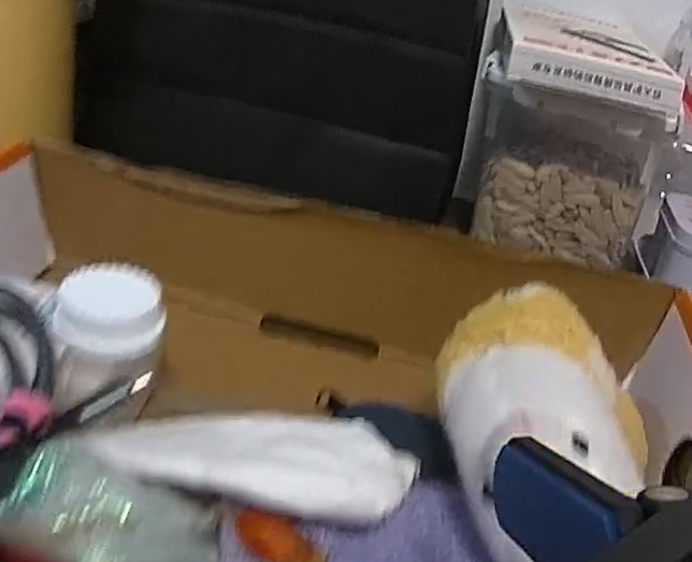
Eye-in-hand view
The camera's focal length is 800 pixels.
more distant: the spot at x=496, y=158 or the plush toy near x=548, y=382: the spot at x=496, y=158
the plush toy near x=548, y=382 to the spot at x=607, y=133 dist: 24.3 cm
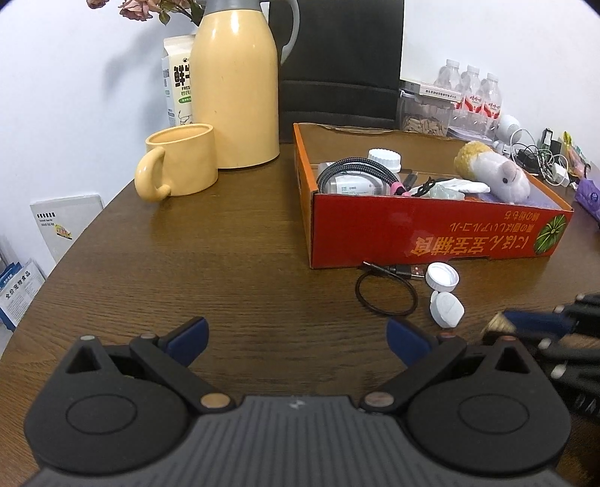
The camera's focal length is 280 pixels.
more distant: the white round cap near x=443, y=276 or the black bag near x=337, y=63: the black bag
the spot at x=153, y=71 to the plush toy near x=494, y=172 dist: 70.3 cm
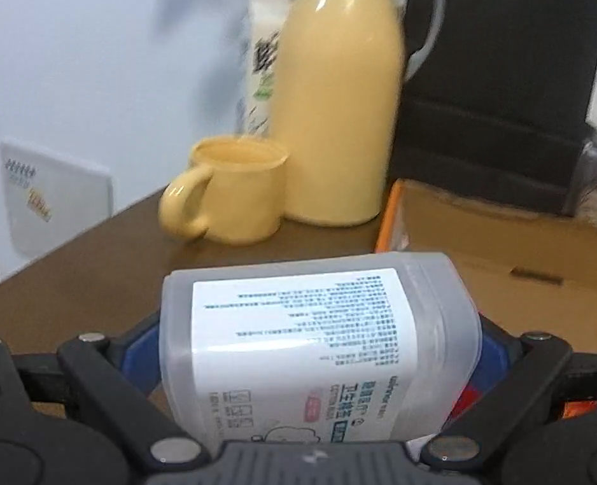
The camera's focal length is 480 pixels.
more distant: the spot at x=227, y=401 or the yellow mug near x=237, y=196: the yellow mug near x=237, y=196
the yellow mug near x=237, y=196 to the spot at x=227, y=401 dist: 32.7 cm
